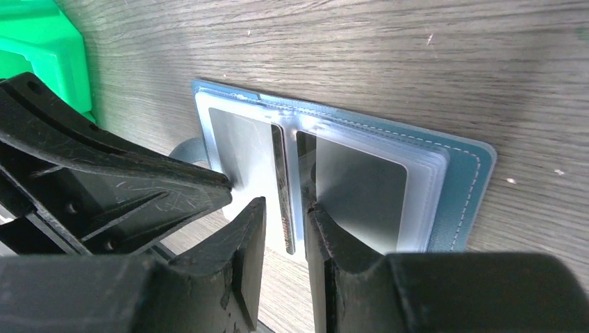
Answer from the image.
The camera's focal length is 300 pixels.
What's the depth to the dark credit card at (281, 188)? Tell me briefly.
0.166 m.
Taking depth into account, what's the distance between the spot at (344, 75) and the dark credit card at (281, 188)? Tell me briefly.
approx 0.074 m
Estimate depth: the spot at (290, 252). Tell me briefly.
About 0.196 m from the camera.
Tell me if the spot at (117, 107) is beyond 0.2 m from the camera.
yep
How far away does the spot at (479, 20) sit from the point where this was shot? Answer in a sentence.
The camera is 0.080 m from the spot at (479, 20).
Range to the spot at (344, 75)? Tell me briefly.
Looks like 0.115 m.
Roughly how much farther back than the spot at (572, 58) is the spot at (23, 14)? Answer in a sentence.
The spot at (23, 14) sits 0.172 m further back.
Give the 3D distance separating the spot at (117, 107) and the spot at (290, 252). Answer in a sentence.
The distance is about 0.225 m.
